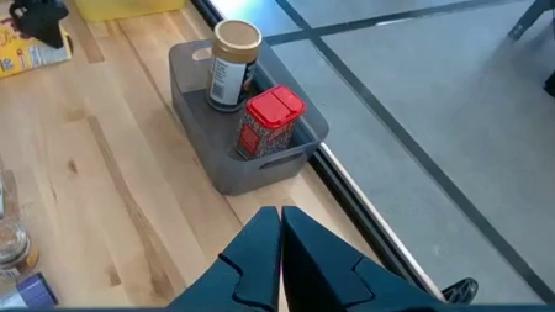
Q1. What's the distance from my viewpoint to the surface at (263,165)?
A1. About 45.2 cm

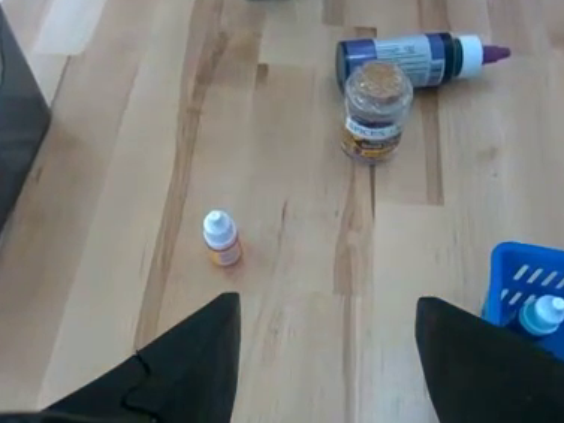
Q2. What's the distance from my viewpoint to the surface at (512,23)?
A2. About 38.0 cm

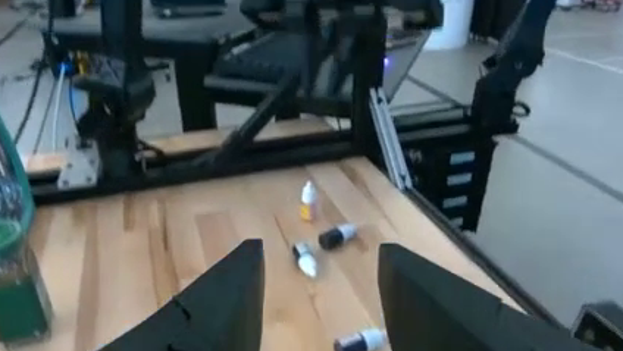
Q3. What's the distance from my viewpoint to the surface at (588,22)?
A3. About 536.6 cm

